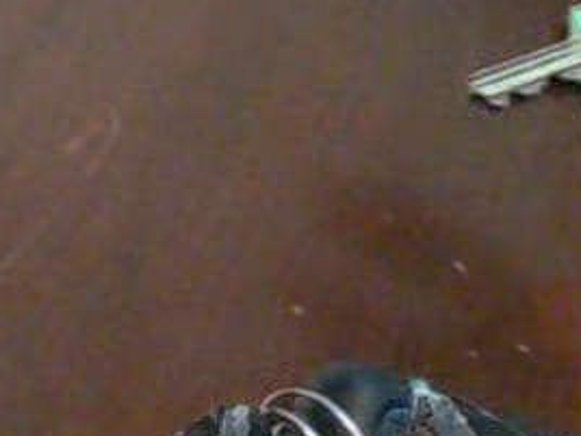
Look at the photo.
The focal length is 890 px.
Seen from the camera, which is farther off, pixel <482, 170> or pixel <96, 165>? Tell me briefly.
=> Depth comparison of pixel <482, 170> and pixel <96, 165>: the farther is pixel <482, 170>.
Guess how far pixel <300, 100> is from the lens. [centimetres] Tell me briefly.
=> In this image, the depth of pixel <300, 100> is roughly 16.0 cm.
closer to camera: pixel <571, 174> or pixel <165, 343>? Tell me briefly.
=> Checking pixel <571, 174> against pixel <165, 343>, the one with less depth is pixel <165, 343>.
